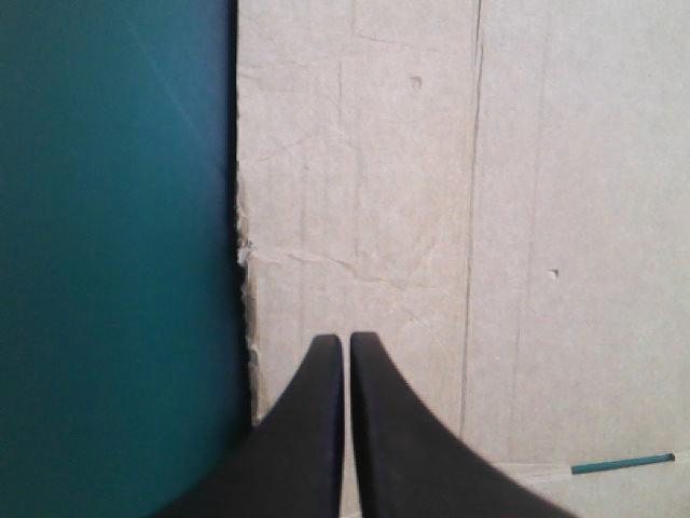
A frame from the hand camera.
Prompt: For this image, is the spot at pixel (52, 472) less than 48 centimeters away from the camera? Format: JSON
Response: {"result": true}

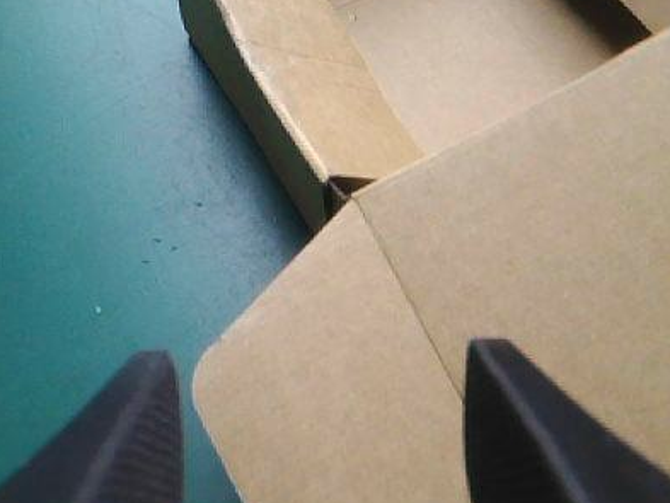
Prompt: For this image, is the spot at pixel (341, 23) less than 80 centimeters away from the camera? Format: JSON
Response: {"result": true}

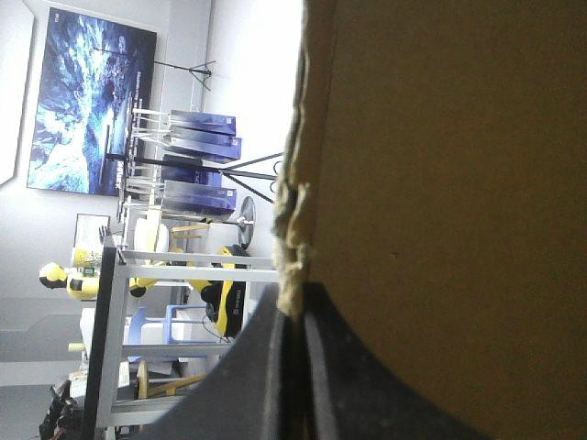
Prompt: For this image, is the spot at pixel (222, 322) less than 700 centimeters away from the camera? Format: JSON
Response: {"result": true}

